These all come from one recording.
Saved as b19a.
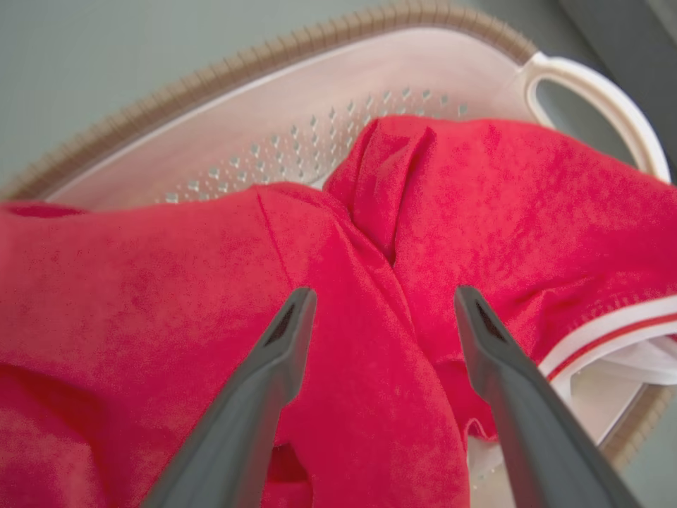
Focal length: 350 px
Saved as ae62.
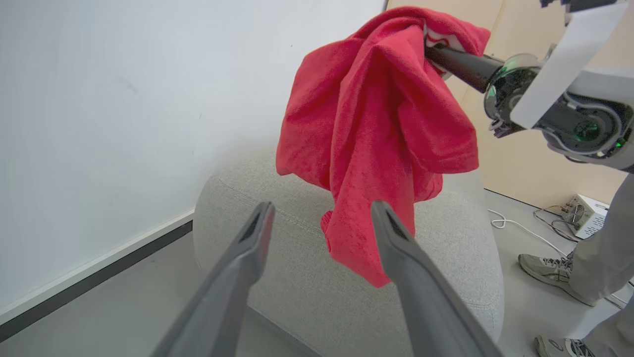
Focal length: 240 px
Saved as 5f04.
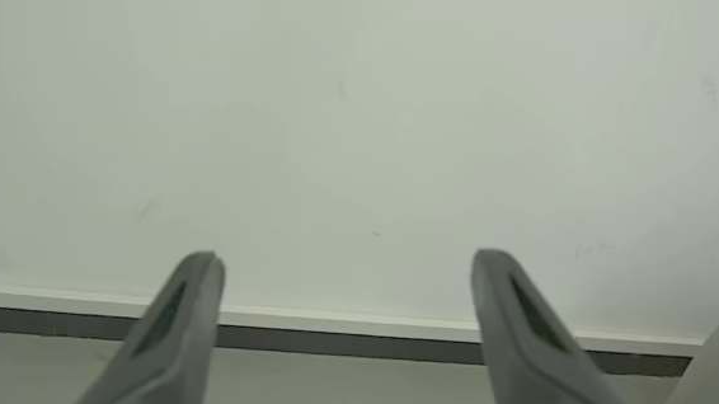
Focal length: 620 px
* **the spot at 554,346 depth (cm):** 9
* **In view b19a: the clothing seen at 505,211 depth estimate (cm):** 15
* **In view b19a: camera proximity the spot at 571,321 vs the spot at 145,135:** spot at 571,321
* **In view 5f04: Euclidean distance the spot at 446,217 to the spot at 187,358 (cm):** 69
